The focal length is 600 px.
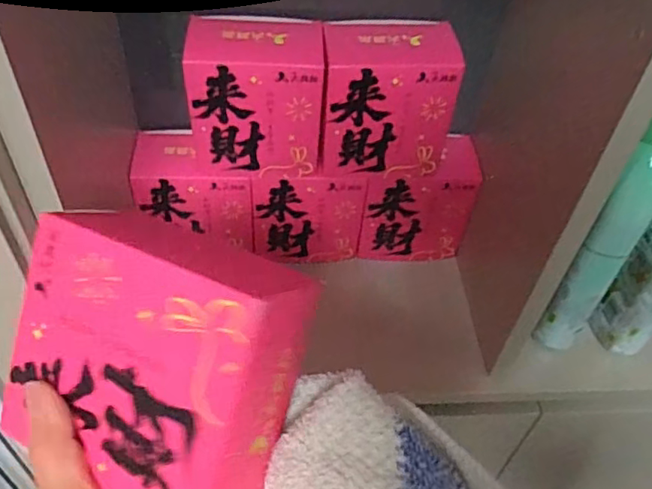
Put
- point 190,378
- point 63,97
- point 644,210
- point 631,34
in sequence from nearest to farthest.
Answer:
point 190,378 → point 631,34 → point 644,210 → point 63,97

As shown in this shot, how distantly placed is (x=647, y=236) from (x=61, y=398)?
448 millimetres

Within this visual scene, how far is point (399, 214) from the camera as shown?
0.568m

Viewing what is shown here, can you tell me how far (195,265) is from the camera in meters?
0.576

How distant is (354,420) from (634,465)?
1103 millimetres

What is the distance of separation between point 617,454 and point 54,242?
1191 millimetres

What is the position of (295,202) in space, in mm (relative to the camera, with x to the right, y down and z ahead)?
(-28, -38, 545)

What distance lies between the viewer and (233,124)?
0.475 m

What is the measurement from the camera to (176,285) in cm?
22.9

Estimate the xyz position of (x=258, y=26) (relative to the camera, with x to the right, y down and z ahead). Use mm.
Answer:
(-52, -168, 463)

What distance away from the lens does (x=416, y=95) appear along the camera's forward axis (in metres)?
0.464

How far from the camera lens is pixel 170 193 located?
1.734 feet

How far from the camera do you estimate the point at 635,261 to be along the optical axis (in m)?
0.505

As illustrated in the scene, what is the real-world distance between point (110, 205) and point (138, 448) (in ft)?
1.072

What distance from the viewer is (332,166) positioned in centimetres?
51.5

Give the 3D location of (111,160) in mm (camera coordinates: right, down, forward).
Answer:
(-186, -73, 521)

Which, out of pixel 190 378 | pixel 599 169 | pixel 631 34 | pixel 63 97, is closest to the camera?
pixel 190 378

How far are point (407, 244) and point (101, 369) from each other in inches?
15.47

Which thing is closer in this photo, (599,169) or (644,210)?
(599,169)

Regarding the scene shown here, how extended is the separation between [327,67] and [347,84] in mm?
19

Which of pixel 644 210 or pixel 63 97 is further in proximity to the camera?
pixel 63 97

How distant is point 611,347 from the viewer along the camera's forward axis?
552mm

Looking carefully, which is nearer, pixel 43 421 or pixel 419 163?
pixel 43 421
